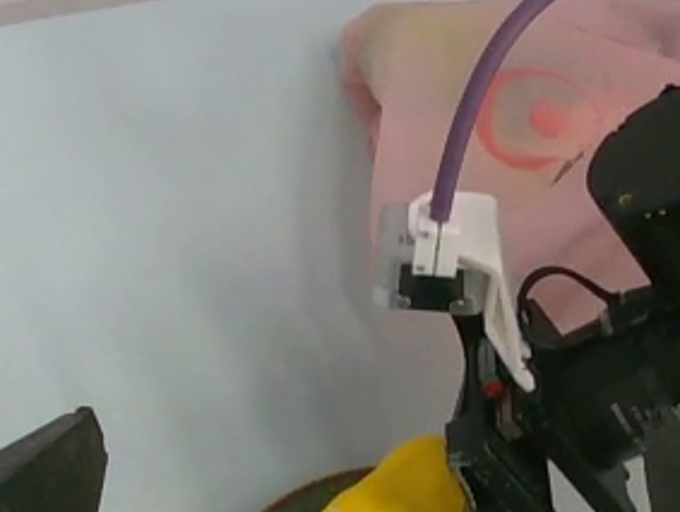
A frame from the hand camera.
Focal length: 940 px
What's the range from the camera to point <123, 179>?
57.0 centimeters
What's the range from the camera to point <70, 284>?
52.2 centimeters
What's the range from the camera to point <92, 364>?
49.7 centimeters
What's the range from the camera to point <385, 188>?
50.4 centimeters
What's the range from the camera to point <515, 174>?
56.0 centimeters
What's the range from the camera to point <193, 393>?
49.9 centimeters
